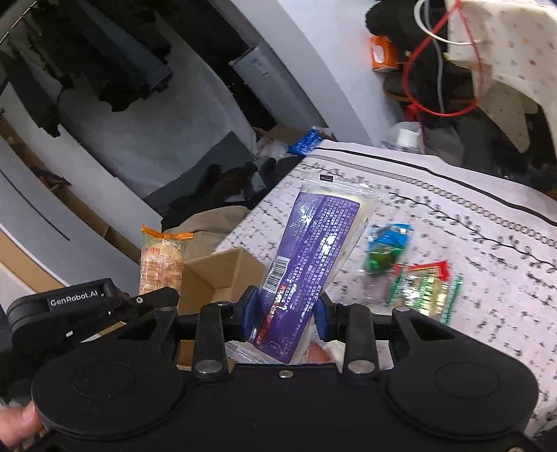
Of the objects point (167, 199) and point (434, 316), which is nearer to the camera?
point (434, 316)

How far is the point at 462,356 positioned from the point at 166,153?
1986 mm

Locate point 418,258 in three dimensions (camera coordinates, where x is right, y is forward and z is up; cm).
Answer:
(16.9, 29.9, -3.7)

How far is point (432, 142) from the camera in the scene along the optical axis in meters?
0.678

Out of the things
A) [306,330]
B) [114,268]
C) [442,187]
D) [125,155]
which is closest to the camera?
[306,330]

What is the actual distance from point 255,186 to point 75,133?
139.1cm

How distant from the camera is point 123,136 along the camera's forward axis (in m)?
1.496

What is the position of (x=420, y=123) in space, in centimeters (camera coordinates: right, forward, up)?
(41.2, 67.3, 32.5)

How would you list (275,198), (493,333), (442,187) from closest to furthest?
(493,333), (442,187), (275,198)

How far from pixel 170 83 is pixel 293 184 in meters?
1.589

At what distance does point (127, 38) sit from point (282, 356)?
4.463ft

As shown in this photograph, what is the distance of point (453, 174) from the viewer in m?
0.320

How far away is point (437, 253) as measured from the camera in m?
0.284

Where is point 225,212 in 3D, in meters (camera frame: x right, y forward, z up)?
(-0.237, 1.013, 0.064)

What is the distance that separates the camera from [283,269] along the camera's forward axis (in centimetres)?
13.2

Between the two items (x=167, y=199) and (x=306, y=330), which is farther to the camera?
(x=167, y=199)

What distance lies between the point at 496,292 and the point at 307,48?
2.710 feet

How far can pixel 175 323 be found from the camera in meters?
0.080

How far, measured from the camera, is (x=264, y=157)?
5.308ft

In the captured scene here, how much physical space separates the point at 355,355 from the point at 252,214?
0.546m

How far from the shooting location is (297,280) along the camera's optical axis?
0.418 feet

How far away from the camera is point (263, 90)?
1370 mm

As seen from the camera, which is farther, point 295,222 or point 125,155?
point 125,155
